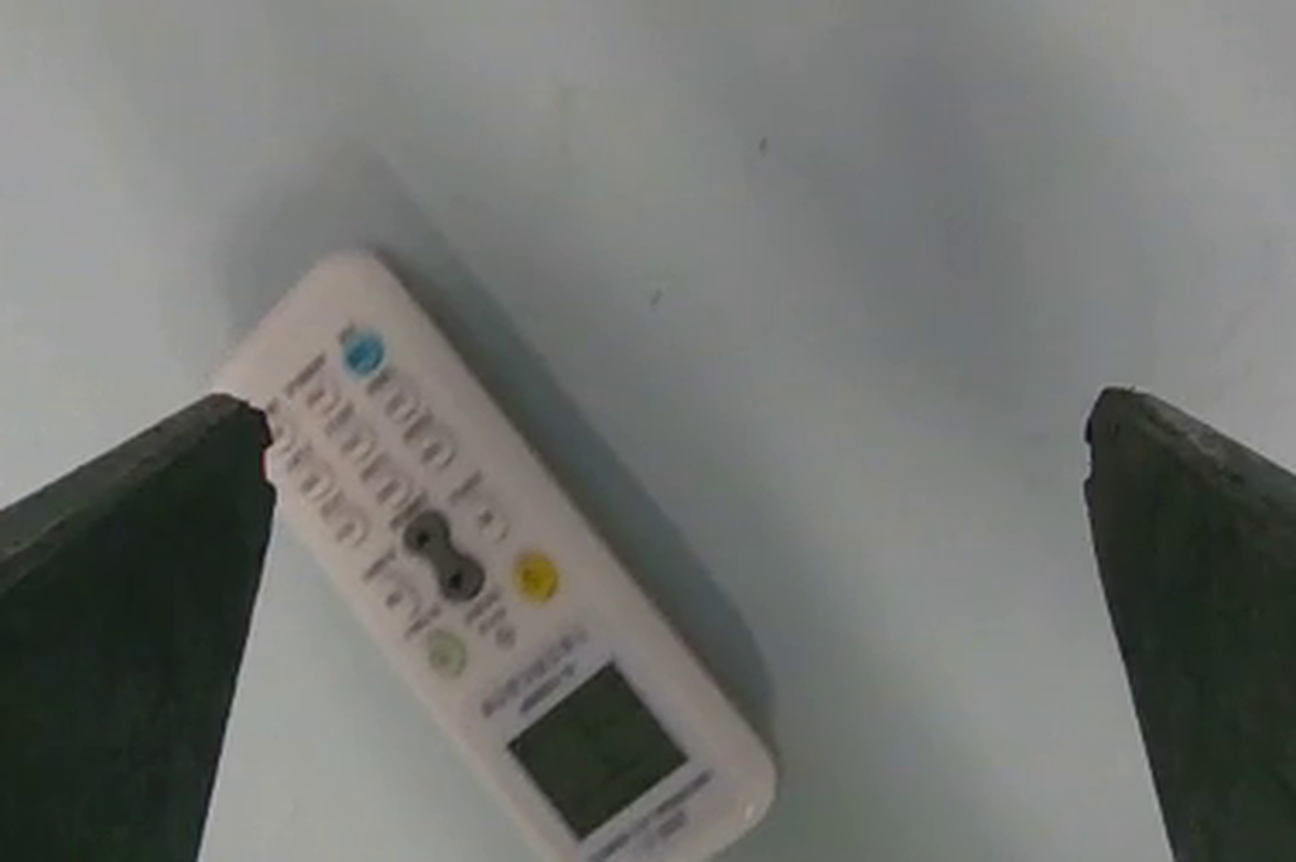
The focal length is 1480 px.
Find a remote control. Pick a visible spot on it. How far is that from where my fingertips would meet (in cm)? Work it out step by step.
Where the fingertips would meet: pixel (676, 421), depth: about 14.9 cm
Remote control: pixel (576, 699), depth: about 27.0 cm
Forward = object depth - fingertip depth = 27.0 - 14.9 = 12.1 cm
Right of the fingertips: about -1.9 cm
Down from the fingertips: about 6.5 cm
Total distance = sqrt(forward^2 + right^2 + down^2) = sqrt(12.1^2 + (-1.9)^2 + 6.5^2) = 13.9 cm
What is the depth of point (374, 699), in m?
0.309
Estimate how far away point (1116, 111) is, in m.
0.253
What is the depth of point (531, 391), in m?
0.292
